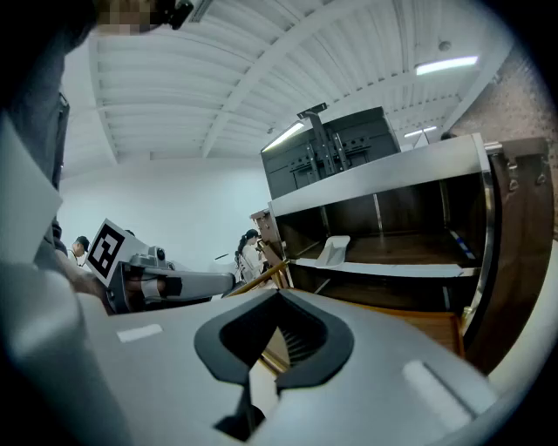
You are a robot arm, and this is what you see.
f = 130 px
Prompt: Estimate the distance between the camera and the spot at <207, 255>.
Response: 2.33 meters

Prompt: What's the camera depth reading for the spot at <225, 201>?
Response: 2.80 meters

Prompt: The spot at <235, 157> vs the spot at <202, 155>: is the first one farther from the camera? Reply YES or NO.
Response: YES

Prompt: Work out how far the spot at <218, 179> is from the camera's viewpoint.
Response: 2.78 meters

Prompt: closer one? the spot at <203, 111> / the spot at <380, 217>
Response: the spot at <380, 217>

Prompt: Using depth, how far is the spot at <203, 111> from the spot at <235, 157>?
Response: 1.60 meters

